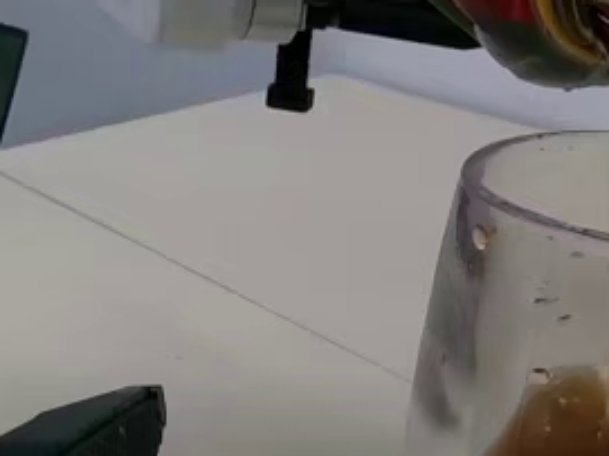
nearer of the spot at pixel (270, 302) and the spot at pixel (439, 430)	The spot at pixel (439, 430)
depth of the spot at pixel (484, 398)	14 cm
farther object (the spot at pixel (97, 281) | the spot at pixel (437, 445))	The spot at pixel (97, 281)
